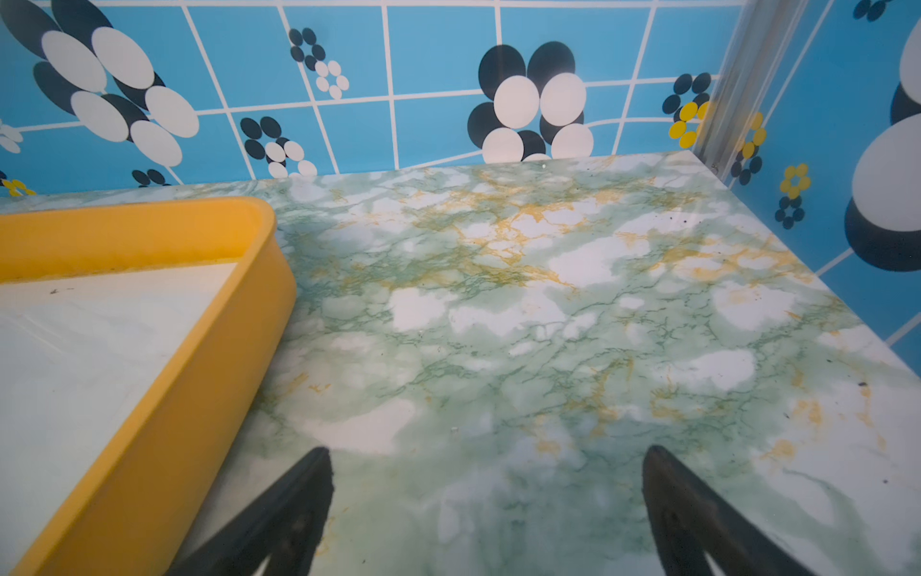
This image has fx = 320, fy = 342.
the box @ column 200, row 379 left or right of hand: Left.
the box @ column 200, row 379 observed depth: 144 mm.
